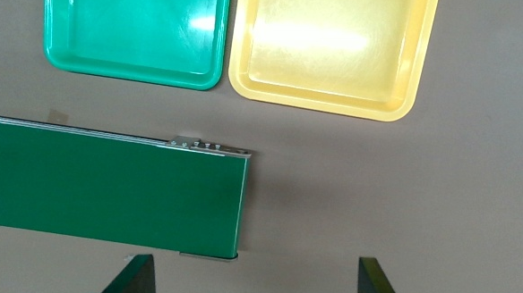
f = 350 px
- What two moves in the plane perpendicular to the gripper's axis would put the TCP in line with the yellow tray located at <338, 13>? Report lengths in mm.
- It's 94 mm to the right and 200 mm up.
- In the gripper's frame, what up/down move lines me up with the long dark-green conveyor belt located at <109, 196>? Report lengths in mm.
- Go 55 mm down.
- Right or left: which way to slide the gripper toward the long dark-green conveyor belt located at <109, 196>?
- Left, no doubt.
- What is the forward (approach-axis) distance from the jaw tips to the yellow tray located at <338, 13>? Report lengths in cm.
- About 35.1 cm.
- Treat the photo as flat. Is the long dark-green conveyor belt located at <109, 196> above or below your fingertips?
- In the photo, the long dark-green conveyor belt located at <109, 196> is above the fingertips.
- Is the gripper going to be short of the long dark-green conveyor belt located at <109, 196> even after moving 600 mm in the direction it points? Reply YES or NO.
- NO
